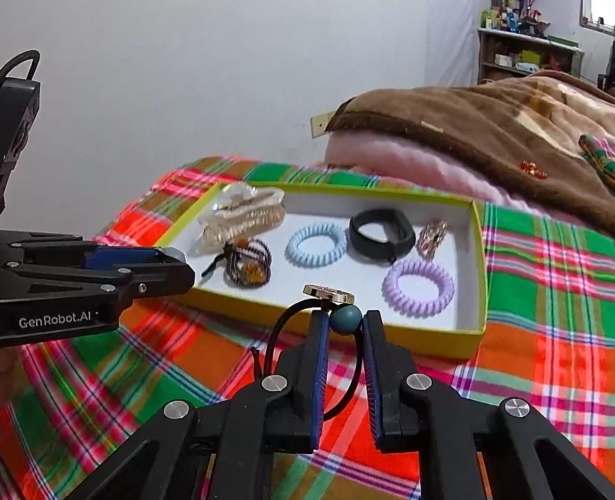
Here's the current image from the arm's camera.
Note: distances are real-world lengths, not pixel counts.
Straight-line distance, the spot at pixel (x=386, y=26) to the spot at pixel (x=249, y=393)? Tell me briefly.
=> Somewhere around 62.8 in.
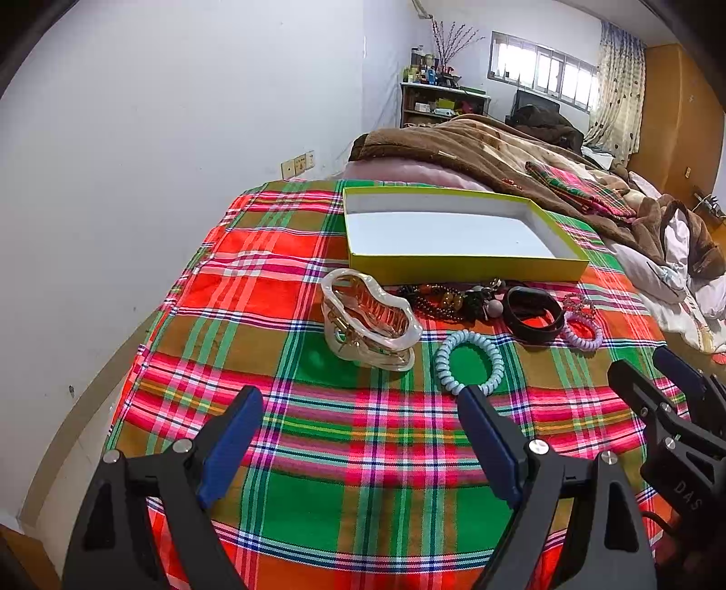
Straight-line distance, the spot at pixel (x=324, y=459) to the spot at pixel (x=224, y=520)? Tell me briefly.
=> Somewhere around 2.9 in.
